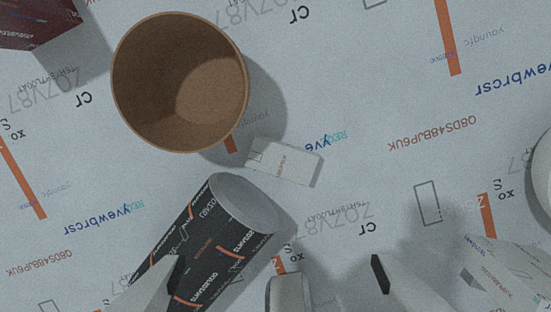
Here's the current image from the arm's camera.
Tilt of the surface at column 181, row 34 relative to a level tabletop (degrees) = 74°
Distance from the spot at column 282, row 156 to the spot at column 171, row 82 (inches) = 4.1 inches
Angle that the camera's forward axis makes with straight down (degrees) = 14°
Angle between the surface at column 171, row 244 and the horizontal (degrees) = 50°
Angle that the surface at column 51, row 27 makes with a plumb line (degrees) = 0°
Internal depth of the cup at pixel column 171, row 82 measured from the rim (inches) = 2.2 inches
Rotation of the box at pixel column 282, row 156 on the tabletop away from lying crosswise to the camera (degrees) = 18°
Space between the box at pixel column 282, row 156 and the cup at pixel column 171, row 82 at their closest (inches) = 0.8 inches
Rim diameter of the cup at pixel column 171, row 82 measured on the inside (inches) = 3.2 inches
